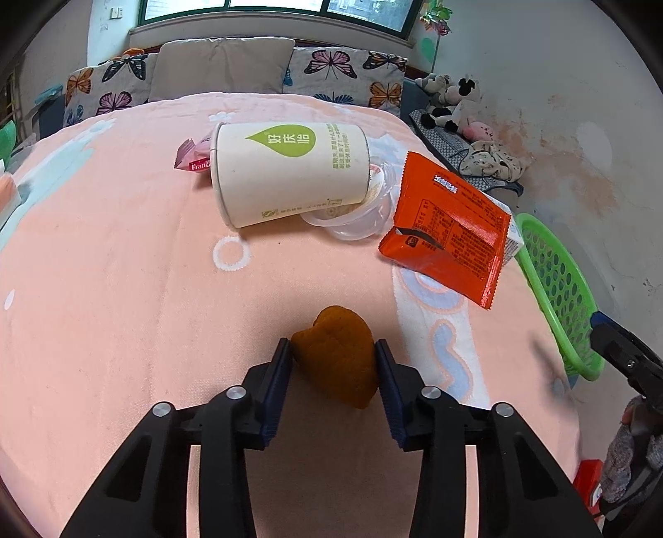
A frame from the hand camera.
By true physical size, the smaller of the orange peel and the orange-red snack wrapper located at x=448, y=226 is the orange peel.
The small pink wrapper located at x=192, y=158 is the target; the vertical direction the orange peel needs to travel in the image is up.
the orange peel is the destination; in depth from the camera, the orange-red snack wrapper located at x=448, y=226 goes closer
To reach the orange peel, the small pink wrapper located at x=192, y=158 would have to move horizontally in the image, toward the right.
